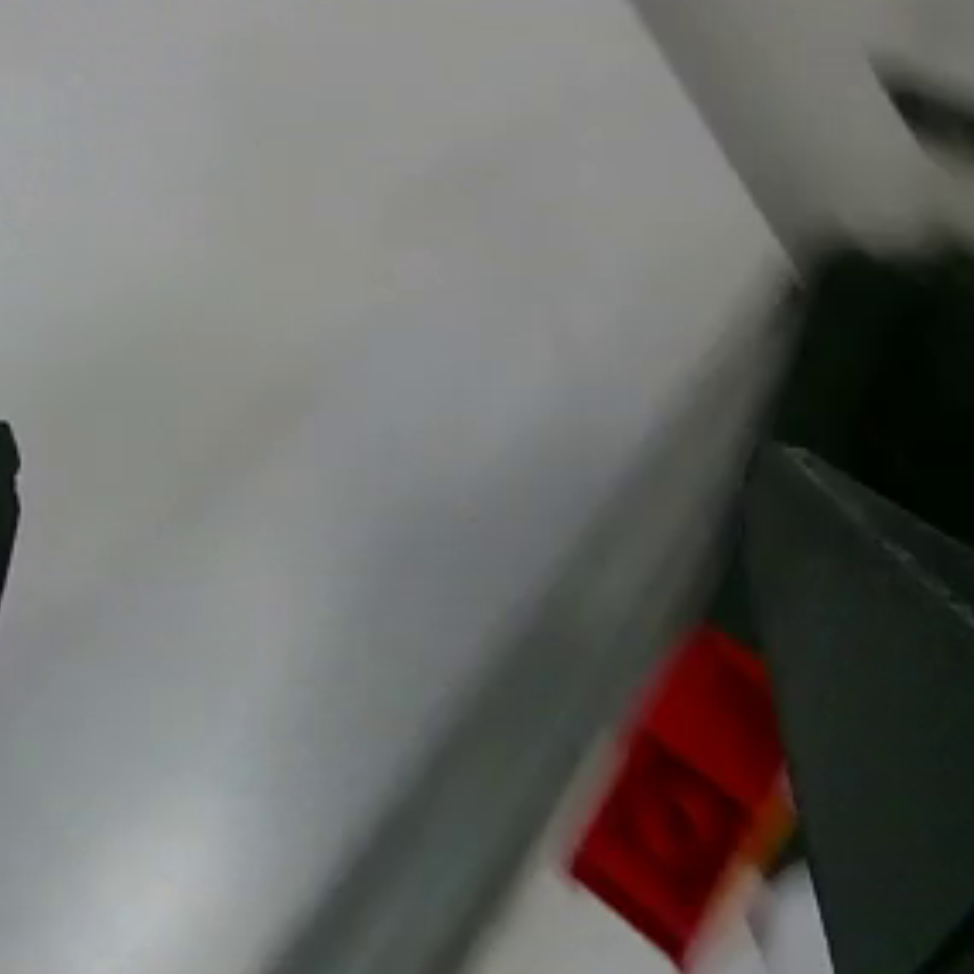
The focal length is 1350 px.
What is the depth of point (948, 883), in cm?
9.0
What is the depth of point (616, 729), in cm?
60.0
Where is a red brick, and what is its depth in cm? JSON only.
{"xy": [688, 784], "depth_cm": 27.7}
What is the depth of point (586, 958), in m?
0.53
